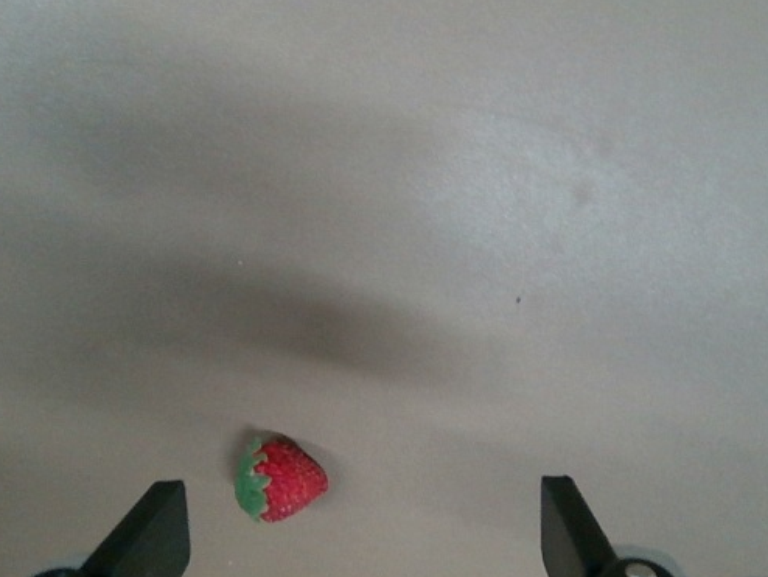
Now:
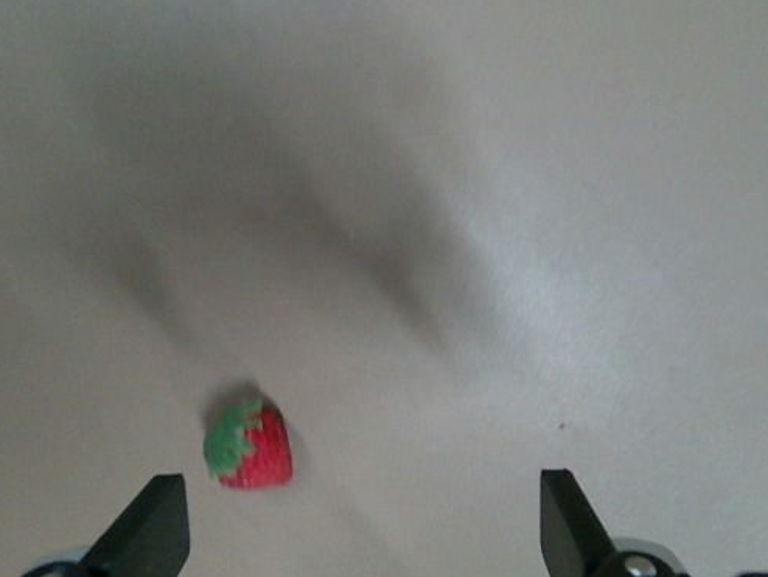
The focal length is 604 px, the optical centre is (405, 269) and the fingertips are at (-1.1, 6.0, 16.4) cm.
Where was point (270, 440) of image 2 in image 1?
[289, 469]
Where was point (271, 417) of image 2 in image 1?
[285, 447]
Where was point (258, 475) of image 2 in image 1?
[285, 504]
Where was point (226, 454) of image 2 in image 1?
[255, 495]
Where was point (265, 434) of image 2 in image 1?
[282, 464]
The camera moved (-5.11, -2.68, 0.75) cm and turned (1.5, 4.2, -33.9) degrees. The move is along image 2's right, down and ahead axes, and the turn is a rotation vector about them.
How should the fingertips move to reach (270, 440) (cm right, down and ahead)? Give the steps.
Same point in image 1: (289, 469)
Lens distortion: small
Without the rotation = (289, 469) rotated by (-1.5, -4.2, 33.9) degrees = (144, 376)
Disparity in x = 144 - 270 = -126 px
Pixels from centre = 144 - 405 = -261 px
Depth = (focal length × move right - pixels from centre × move ahead) / disparity = (604 × (-5.11) - (-261) × 0.75) / (-126) = (-3086.44 - (-195.75)) / (-126) = -2890.69 / (-126) = 22.9 cm
Right of the camera = (x - centre x) × depth / focal length = (270 - 405) × 22.9 / 604 = -5.1 cm
Down from the camera = (y - centre y) × depth / focal length = (440 - 269) × 22.9 / 604 = 6.5 cm
From the fingertips = (right, down, depth) - fingertips = (-5.1, 6.5, 22.9) - (-1.1, 6.0, 16.4) = (-4.0, 0.5, 6.5) cm
Between the fingers? no
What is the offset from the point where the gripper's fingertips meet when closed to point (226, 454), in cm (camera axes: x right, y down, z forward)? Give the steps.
Same point in image 1: (255, 495)
Lens distortion: small
Without the rotation = (255, 495) rotated by (-1.5, -4.2, 33.9) degrees = (98, 379)
Disparity in x = 98 - 226 = -128 px
Pixels from centre = 98 - 405 = -307 px
Depth = (focal length × move right - pixels from centre × move ahead) / disparity = (604 × (-5.11) - (-307) × 0.75) / (-128) = (-3086.44 - (-230.25)) / (-128) = -2856.19 / (-128) = 22.3 cm
Right of the camera = (x - centre x) × depth / focal length = (226 - 405) × 22.3 / 604 = -6.6 cm
Down from the camera = (y - centre y) × depth / focal length = (454 - 269) × 22.3 / 604 = 6.8 cm
From the fingertips = (right, down, depth) - fingertips = (-6.6, 6.8, 22.3) - (-1.1, 6.0, 16.4) = (-5.5, 0.8, 5.9) cm
Between the fingers? no
